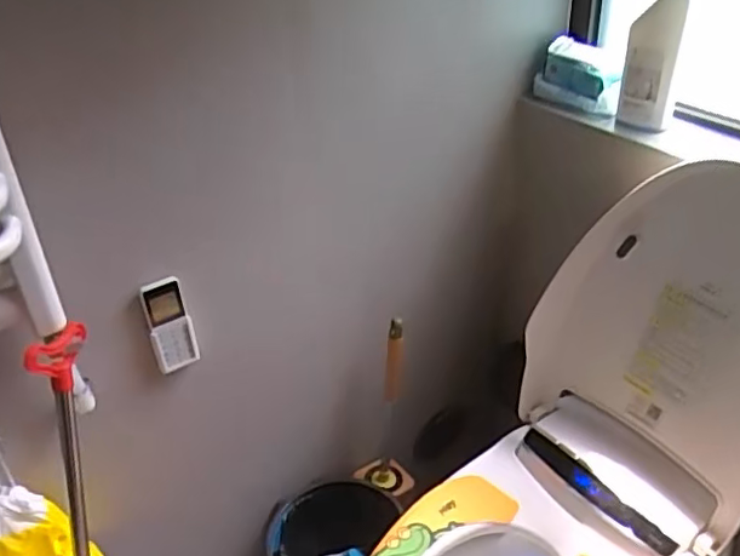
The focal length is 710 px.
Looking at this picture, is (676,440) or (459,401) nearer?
(676,440)

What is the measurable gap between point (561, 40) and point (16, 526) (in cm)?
105.7

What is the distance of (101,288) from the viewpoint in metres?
0.990

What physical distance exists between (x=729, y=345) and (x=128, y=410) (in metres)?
0.867

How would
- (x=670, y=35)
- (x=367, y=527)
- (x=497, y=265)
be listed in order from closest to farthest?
(x=670, y=35) → (x=367, y=527) → (x=497, y=265)

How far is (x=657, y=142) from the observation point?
104.6 centimetres

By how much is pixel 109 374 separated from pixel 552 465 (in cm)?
68.9

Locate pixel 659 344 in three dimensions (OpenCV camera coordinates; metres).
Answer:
(0.431, 0.099, 1.033)

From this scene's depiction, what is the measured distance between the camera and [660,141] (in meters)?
1.046

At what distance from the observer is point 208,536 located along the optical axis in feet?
4.256

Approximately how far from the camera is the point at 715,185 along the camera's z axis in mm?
933

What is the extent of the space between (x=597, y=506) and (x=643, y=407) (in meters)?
0.164

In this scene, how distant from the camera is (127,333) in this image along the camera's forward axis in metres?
1.017

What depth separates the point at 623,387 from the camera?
1.073 meters

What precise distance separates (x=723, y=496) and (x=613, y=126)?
56.4 centimetres

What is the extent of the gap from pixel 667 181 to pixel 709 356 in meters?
0.255

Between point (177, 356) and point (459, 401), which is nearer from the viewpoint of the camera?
point (177, 356)

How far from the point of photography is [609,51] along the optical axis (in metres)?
1.183

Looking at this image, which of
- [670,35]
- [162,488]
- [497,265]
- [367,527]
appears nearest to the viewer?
[670,35]

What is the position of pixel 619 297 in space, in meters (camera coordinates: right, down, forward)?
(0.381, 0.030, 1.065)

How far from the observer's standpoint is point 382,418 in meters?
1.304

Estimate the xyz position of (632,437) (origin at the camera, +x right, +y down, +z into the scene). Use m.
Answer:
(0.402, 0.245, 1.060)

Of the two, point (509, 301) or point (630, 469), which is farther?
point (509, 301)
